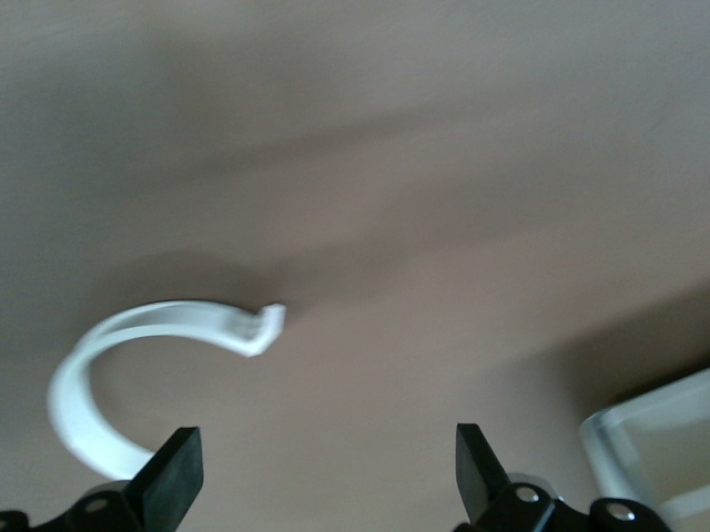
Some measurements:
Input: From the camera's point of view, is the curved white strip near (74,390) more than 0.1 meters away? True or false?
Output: true
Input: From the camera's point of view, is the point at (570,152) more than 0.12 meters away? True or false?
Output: true
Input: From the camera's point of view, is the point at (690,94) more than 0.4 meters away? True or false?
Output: false
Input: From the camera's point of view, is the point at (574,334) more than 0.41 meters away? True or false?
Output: false
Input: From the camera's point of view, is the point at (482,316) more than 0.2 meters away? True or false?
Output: true
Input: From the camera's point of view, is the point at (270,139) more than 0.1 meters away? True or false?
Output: true
